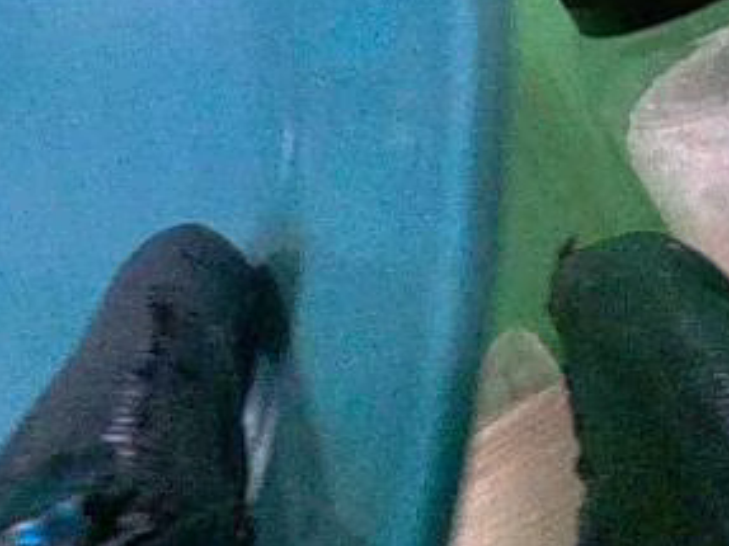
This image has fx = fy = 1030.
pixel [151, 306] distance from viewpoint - 82 millimetres
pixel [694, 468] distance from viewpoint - 68 millimetres
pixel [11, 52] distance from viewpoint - 142 millimetres
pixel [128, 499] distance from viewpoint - 64 millimetres
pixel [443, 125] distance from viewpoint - 65 millimetres
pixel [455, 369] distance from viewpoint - 68 millimetres
